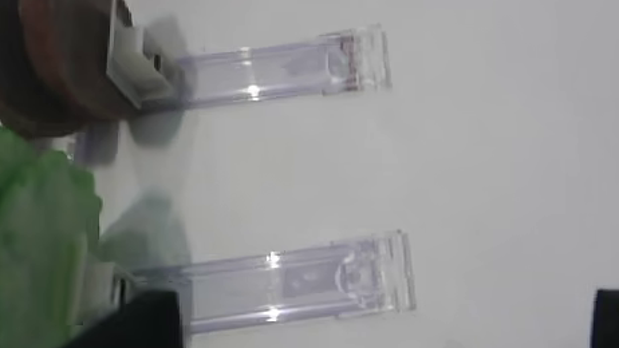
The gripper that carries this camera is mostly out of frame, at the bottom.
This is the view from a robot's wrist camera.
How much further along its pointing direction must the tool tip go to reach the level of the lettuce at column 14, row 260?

10.3 centimetres.

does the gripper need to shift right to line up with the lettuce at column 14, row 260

No.

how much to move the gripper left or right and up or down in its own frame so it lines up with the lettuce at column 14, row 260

Left by 13.0 centimetres, down by 3.7 centimetres.

